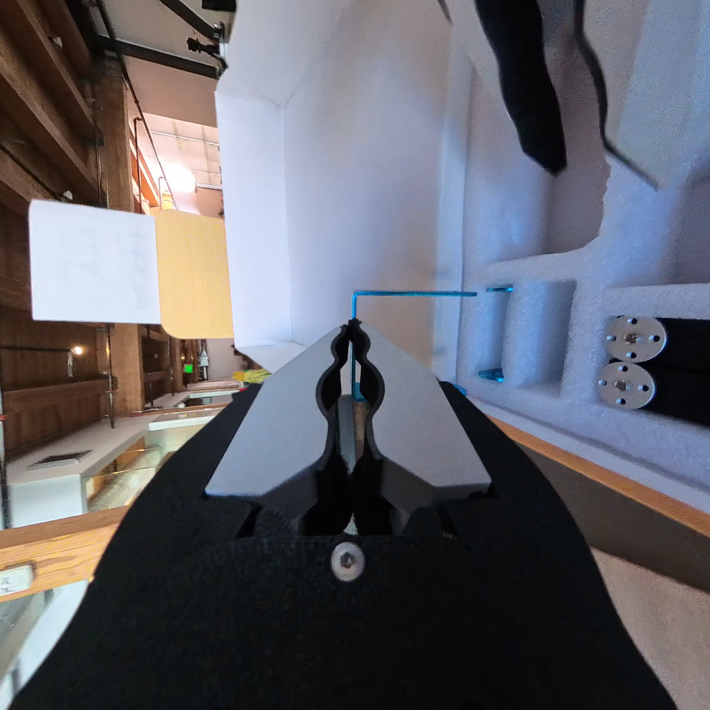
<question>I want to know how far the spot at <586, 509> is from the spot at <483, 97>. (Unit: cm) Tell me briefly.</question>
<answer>Approximately 27.5 cm.</answer>
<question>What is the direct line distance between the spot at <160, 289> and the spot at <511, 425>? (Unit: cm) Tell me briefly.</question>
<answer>84.8 cm</answer>
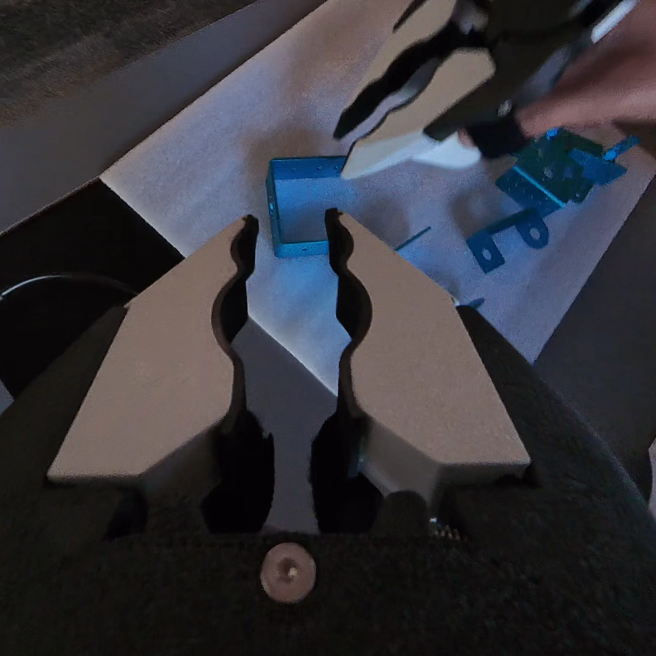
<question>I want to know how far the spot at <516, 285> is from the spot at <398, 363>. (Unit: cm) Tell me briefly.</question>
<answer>Approximately 25.6 cm.</answer>
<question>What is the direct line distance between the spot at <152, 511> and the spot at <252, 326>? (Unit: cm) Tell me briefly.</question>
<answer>20.4 cm</answer>
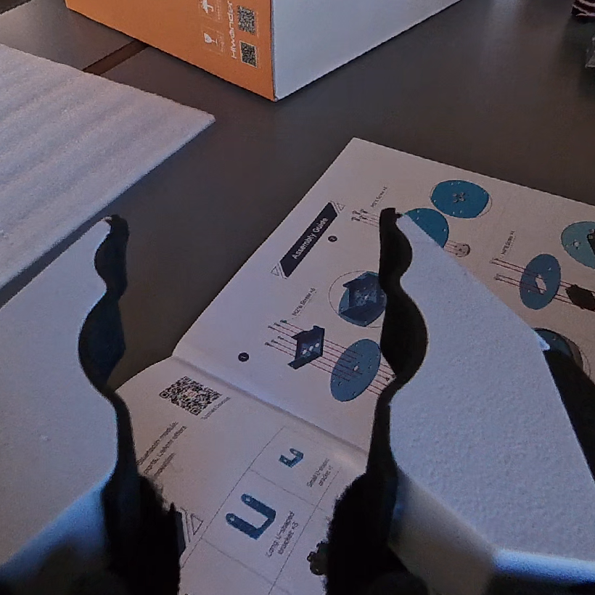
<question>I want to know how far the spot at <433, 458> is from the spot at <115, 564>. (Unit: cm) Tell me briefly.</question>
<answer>Approximately 4.6 cm.</answer>
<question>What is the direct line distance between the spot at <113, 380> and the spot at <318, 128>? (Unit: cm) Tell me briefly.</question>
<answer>23.7 cm</answer>
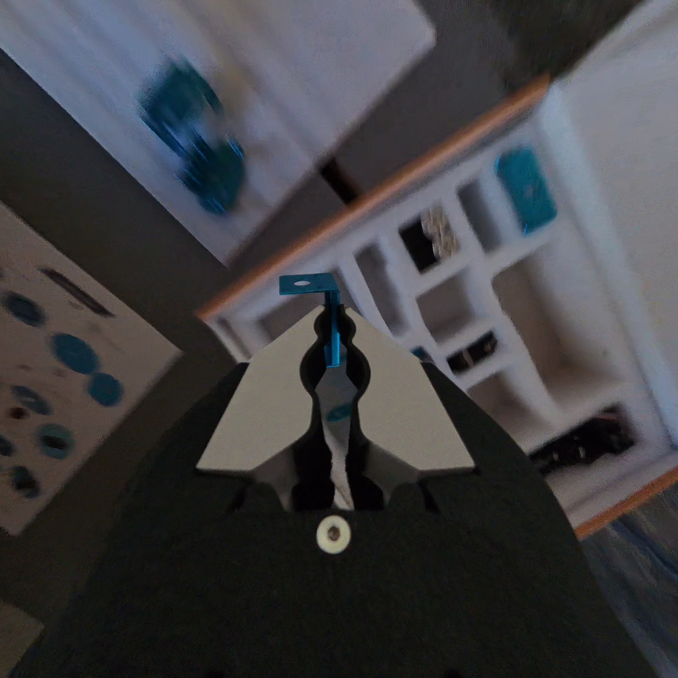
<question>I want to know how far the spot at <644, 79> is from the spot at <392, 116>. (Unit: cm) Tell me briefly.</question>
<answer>Approximately 17.2 cm.</answer>
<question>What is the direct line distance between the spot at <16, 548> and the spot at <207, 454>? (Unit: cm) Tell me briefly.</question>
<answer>46.4 cm</answer>
